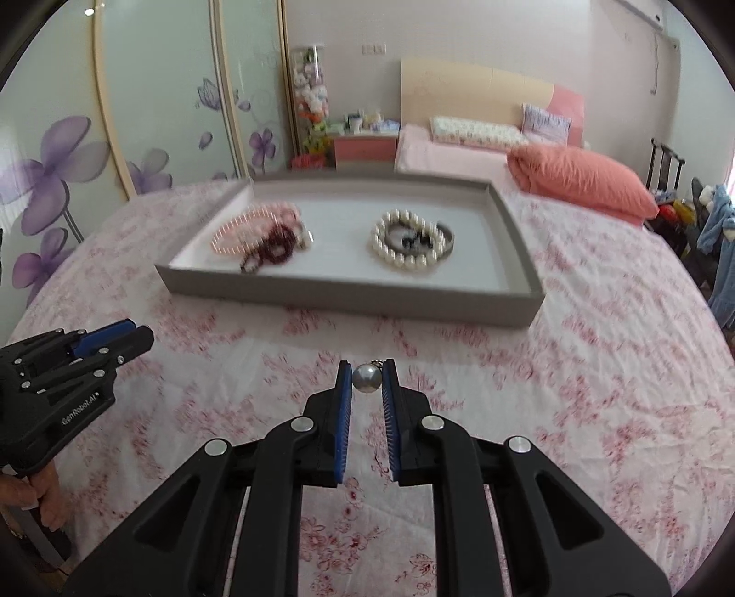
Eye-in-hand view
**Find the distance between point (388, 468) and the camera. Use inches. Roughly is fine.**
I'd say 5 in.

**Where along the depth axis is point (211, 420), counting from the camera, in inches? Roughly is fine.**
Maybe 6 in.

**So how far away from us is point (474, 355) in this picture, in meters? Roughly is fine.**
Looks like 0.18 m.

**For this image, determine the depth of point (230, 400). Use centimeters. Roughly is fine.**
16 cm from the camera.

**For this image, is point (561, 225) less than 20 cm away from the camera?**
no

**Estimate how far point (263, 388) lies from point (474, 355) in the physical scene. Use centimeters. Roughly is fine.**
It comes to 14 cm.

